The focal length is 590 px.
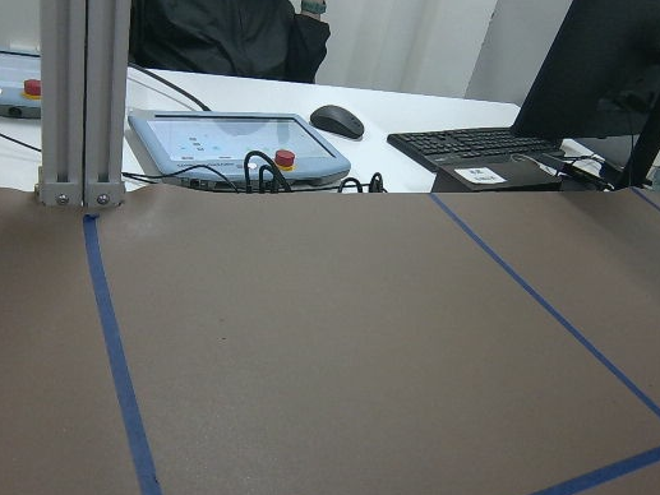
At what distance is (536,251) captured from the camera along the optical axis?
674 millimetres

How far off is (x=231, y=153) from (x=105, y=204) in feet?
1.20

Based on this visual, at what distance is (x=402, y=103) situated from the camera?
140.4cm

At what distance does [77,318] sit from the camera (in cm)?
42.4

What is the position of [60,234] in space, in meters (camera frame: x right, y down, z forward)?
(-0.222, -0.011, 0.501)

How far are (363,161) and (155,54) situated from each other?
0.69 m

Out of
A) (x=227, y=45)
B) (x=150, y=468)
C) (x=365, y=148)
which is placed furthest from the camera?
(x=227, y=45)

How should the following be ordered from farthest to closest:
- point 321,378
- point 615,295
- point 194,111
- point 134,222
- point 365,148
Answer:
point 365,148 → point 194,111 → point 615,295 → point 134,222 → point 321,378

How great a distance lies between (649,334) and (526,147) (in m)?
0.78

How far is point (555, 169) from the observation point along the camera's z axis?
110.9 cm

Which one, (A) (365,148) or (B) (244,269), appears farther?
(A) (365,148)

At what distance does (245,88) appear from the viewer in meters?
1.23

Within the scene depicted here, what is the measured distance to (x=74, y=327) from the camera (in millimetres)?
416

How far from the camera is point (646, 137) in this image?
1003 mm

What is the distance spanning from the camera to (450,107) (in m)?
1.47

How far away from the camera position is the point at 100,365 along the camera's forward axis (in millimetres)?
393

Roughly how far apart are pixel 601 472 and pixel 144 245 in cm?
39.8

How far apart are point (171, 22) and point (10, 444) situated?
4.168 feet

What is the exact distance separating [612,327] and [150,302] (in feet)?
1.42

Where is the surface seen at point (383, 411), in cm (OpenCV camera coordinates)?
(3.7, 11.4, 41.2)

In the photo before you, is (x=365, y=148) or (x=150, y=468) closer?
(x=150, y=468)

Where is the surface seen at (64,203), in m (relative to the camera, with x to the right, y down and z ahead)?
(-0.229, -0.038, 0.524)
